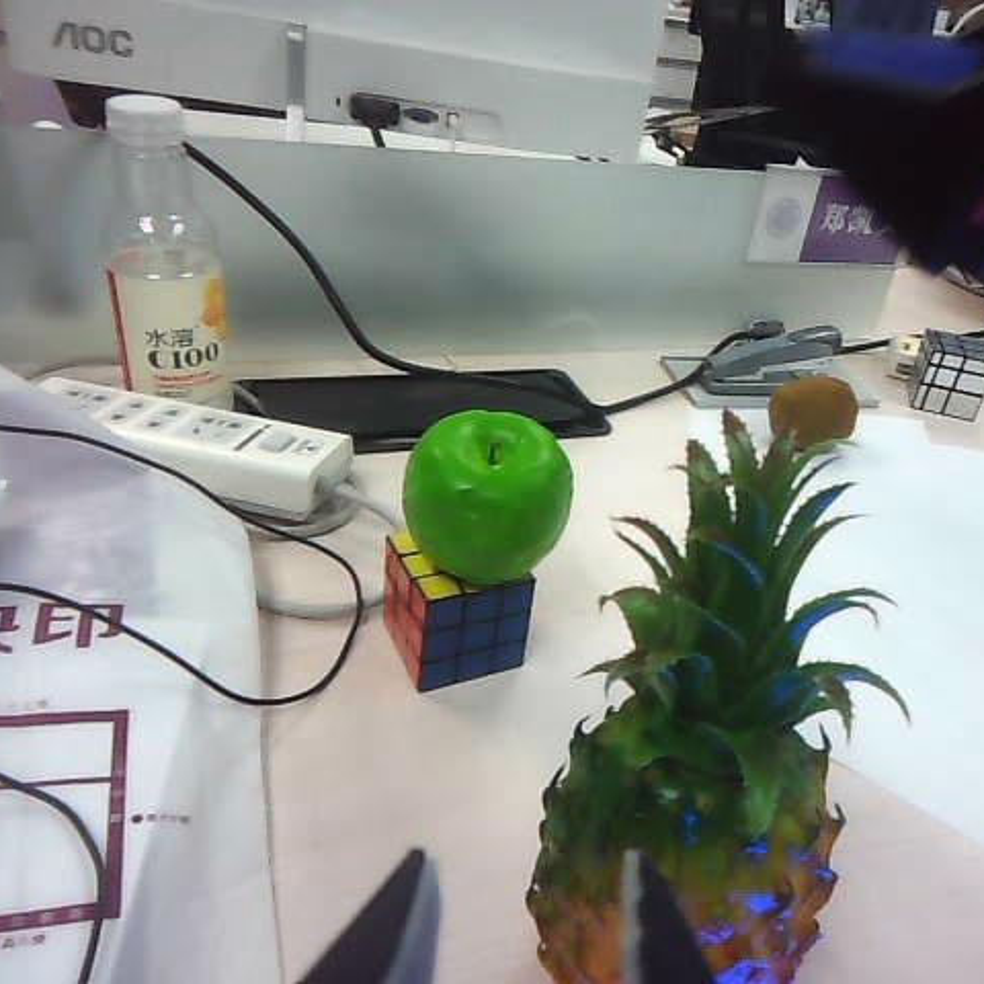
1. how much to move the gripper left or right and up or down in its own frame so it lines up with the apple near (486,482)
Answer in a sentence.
Go 5.2 cm left and 11.3 cm down.
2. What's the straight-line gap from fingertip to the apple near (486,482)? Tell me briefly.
Distance from the fingertips to the apple near (486,482): 31.8 cm.
